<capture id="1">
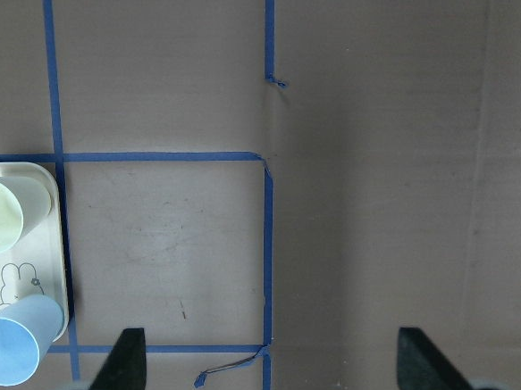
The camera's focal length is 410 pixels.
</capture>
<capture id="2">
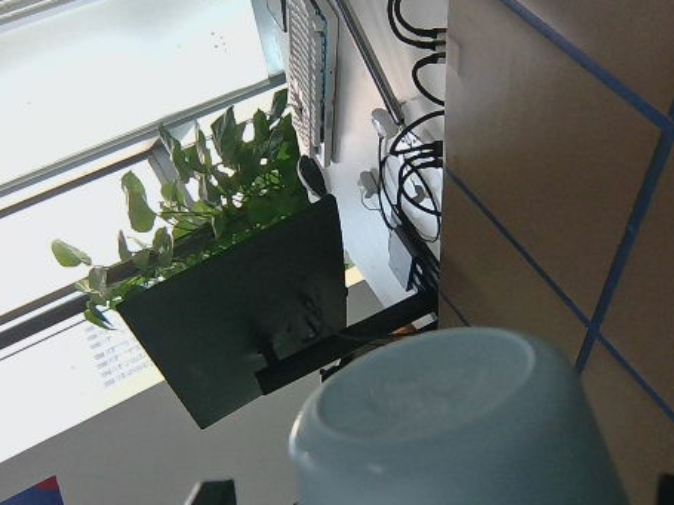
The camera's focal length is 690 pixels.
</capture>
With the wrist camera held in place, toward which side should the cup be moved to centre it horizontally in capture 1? right
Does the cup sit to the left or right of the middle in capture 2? right
